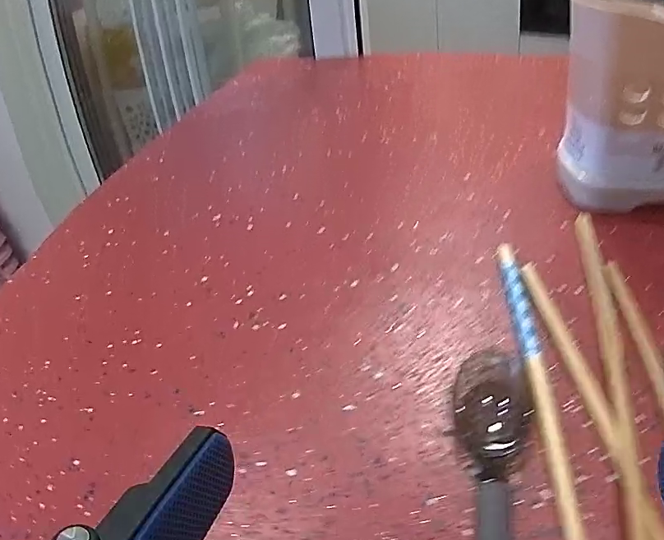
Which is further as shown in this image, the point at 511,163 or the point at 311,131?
the point at 311,131

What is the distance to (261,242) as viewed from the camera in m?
0.319

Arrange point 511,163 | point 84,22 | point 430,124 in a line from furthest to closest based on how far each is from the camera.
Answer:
1. point 84,22
2. point 430,124
3. point 511,163

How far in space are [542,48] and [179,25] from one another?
1.564 meters

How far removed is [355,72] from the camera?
1.954 ft

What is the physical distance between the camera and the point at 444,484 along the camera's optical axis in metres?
0.171

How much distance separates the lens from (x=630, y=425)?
0.163m

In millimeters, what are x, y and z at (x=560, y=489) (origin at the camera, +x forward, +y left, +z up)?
(155, -78, -79)

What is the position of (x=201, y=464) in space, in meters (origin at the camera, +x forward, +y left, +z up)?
(0.098, 0.029, -0.039)

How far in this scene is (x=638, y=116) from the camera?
246 millimetres

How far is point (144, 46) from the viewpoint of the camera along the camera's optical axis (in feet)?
2.662

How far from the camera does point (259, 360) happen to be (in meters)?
0.238

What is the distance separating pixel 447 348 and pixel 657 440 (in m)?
0.101

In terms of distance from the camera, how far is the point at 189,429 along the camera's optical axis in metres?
0.212

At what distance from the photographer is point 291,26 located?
0.854 meters

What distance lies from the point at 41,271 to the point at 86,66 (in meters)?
0.800

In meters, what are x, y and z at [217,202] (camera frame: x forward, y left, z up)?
(0.374, 0.087, 0.050)

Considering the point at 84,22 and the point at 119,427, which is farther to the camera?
the point at 84,22

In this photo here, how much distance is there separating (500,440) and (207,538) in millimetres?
117

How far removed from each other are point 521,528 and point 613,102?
0.758 feet

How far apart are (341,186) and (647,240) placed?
8.25 inches

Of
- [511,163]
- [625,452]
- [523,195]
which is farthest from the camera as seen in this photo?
[511,163]

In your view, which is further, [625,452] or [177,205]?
[177,205]
